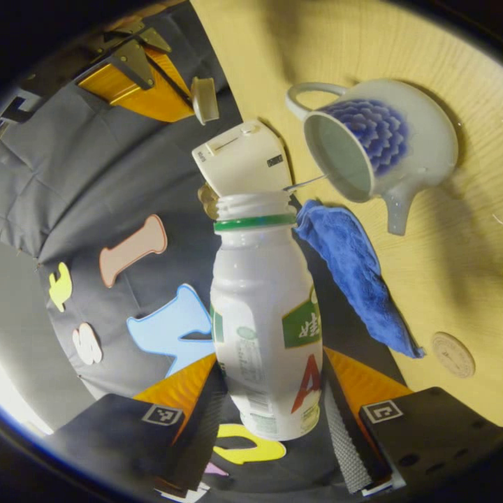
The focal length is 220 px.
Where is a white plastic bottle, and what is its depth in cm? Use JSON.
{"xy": [265, 309], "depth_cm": 8.9}
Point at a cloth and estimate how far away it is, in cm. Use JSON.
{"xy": [330, 229], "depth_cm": 39.3}
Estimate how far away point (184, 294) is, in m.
0.573
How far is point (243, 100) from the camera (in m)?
0.361
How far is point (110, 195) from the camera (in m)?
0.526
